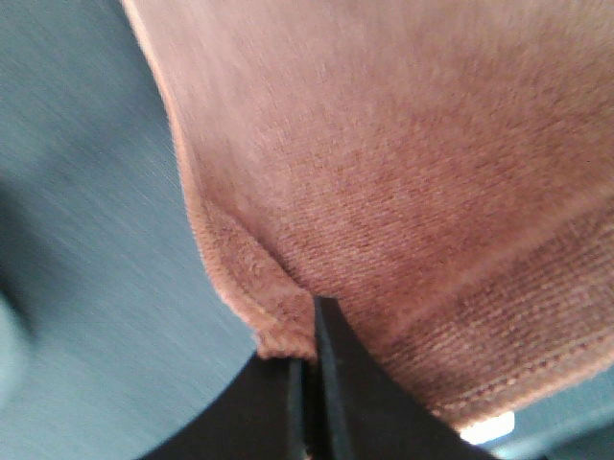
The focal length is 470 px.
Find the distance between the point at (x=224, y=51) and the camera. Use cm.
19.8
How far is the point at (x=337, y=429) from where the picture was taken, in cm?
6.6
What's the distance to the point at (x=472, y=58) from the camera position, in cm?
19.6
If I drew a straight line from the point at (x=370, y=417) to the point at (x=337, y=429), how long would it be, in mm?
6
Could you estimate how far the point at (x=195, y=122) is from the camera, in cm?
20.1
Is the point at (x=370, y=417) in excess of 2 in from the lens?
yes
